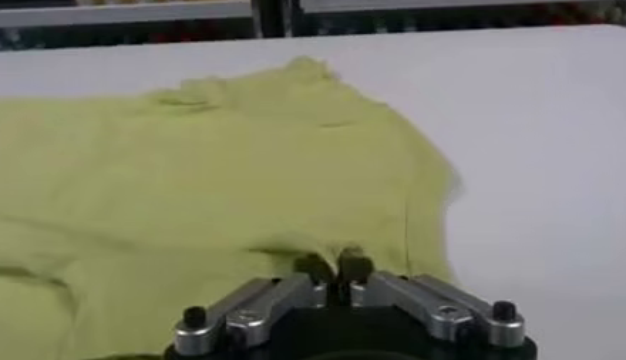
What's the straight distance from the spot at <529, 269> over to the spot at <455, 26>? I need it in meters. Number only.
1.125
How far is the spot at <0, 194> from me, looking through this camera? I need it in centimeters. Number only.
35.3
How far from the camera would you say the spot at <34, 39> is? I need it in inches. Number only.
52.5
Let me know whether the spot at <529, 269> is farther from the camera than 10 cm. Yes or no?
Yes
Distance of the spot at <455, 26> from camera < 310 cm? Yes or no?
Yes
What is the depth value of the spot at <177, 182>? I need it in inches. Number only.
13.8
